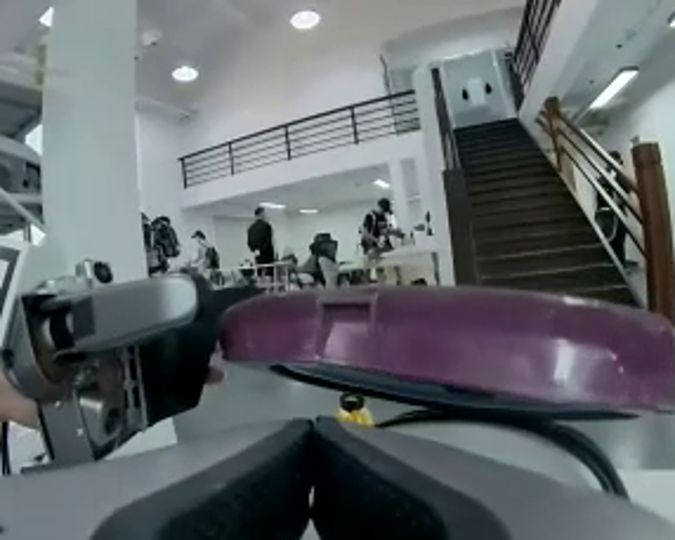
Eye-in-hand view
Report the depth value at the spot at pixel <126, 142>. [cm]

Somewhere near 105.3 cm.

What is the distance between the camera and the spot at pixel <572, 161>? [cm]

I'd say 339.9 cm.

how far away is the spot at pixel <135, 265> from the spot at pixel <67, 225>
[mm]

I'd say 257 mm.

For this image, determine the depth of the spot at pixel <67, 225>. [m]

I'd say 0.912 m.

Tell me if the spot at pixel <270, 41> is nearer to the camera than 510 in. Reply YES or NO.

YES

